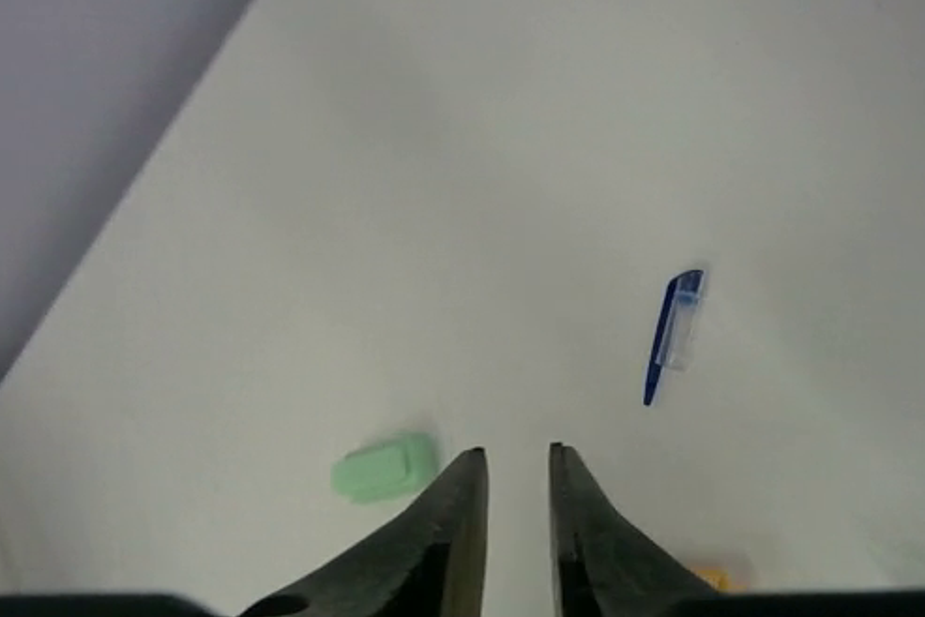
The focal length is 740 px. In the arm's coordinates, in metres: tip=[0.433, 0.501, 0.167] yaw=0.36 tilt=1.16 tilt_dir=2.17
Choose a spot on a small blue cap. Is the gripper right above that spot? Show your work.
Small blue cap: pixel (676, 334)
Where the gripper would land: (704, 490)
Error right in the picture ≈ -0.006 m
Error up in the picture ≈ 0.056 m
Picture right, in the arm's axes = (cos(yaw), sin(yaw)) = (cos(0.36), sin(0.36)) = (0.936, 0.352)
Picture up, in the arm's axes = (-sin(yaw), cos(yaw)) = (-0.352, 0.936)
Move = error right × picture right + error up × picture up = -0.006 × (0.936, 0.352) + 0.056 × (-0.352, 0.936) = (-0.025, 0.050) m
Target = tip + move = (0.433, 0.501) + (-0.025, 0.050) = (0.408, 0.551) m
Length of the move = √((-0.025)² + 0.050²) = 0.056 m
Lined up (within 0.02 m)? 0.056 ≥ 0.02, so no
